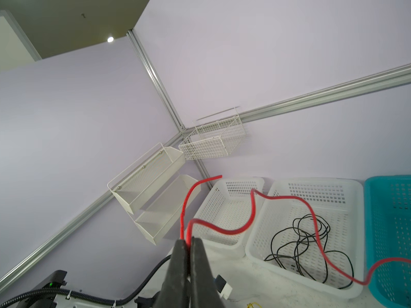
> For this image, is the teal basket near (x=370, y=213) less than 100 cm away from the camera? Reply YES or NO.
YES.
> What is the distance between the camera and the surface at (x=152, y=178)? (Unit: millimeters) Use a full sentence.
Relative to the camera, the surface at (x=152, y=178) sits at a depth of 827 mm.
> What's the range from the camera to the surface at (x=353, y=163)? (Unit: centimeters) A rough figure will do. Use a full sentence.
From where the picture was taken, the surface at (x=353, y=163) is about 61 cm away.
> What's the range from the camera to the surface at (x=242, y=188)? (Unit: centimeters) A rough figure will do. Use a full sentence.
The camera is separated from the surface at (x=242, y=188) by 89 cm.
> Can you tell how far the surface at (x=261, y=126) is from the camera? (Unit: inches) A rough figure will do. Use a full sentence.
The surface at (x=261, y=126) sits 28 in from the camera.
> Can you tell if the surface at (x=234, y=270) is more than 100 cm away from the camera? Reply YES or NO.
NO.
